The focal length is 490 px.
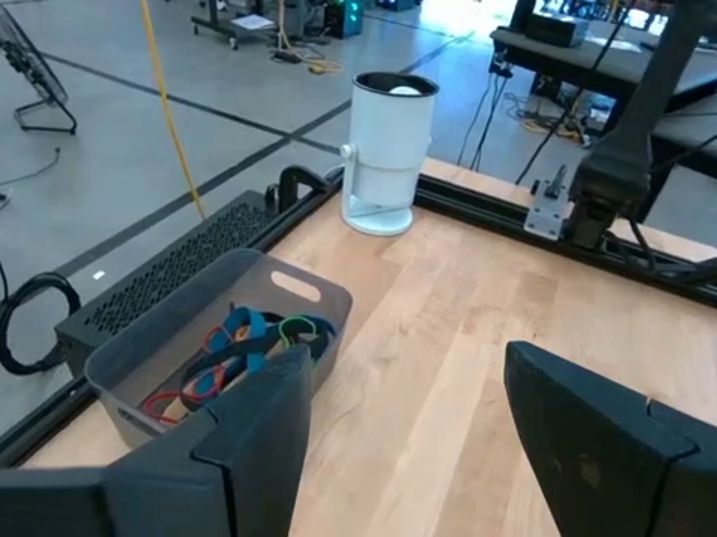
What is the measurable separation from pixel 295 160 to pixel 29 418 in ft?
8.00

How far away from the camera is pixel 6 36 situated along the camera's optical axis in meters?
2.39

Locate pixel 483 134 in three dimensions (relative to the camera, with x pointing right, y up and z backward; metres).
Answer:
(0.860, 0.922, -3.339)

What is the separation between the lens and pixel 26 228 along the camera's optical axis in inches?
76.11

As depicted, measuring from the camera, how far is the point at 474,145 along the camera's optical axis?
3.21m

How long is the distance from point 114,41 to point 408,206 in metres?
4.20

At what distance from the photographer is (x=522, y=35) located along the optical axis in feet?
3.87

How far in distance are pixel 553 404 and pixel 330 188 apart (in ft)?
2.16

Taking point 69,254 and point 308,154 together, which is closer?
point 69,254

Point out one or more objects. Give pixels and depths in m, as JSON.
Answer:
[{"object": "white cylinder", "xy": [387, 157], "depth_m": 0.603}]

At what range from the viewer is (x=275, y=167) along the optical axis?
2598mm

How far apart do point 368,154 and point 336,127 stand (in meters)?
2.64

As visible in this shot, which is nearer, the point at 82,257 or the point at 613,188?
the point at 613,188

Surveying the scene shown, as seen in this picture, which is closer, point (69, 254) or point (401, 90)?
point (401, 90)

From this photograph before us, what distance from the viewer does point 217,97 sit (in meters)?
3.26

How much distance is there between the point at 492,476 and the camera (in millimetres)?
406

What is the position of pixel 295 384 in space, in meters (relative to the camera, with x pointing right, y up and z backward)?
(-0.011, -0.021, -0.087)

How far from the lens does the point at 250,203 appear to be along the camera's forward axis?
3.885 ft
